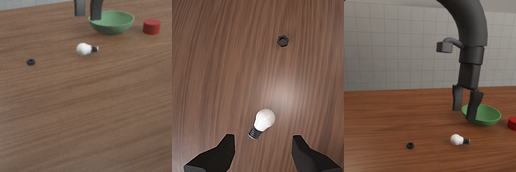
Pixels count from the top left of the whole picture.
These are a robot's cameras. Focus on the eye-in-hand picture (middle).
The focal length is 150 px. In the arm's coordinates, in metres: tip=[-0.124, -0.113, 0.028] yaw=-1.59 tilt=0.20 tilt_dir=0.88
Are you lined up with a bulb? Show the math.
Bulb: at (262, 123)
Where the gripper would land: (271, 128)
Gap right in the picture ~ -0.010 m
Gap up in the picture ~ 0.013 m
Picture right, in the arm's axes = (cos(yaw), sin(yaw)) = (cos(-1.59), sin(-1.59)) = (-0.019, -1.000)
Picture up, in the arm's axes = (-sin(yaw), cos(yaw)) = (1.000, -0.019)
Move = gap right * picture right + gap up * picture up = -0.010 * (-0.019, -1.000) + 0.013 * (1.000, -0.019) = (0.013, 0.010) m
Target = tip + move = (-0.124, -0.113) + (0.013, 0.010) = (-0.111, -0.103) m
Length of the move = sqrt(0.013**2 + 0.010**2) = 0.016 m
Lined up (within 0.02 m)? 0.016 < 0.02, so yes
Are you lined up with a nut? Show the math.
Nut: at (281, 38)
Where the gripper would land: (271, 128)
Gap right in the picture ~ 0.013 m
Gap up in the picture ~ 0.140 m
Picture right, in the arm's axes = (cos(yaw), sin(yaw)) = (cos(-1.59), sin(-1.59)) = (-0.019, -1.000)
Picture up, in the arm's axes = (-sin(yaw), cos(yaw)) = (1.000, -0.019)
Move = gap right * picture right + gap up * picture up = 0.013 * (-0.019, -1.000) + 0.140 * (1.000, -0.019) = (0.140, -0.016) m
Target = tip + move = (-0.124, -0.113) + (0.140, -0.016) = (0.016, -0.129) m
Length of the move = sqrt(0.140**2 + (-0.016)**2) = 0.141 m
Lined up (within 0.02 m)? 0.141 >= 0.02, so no
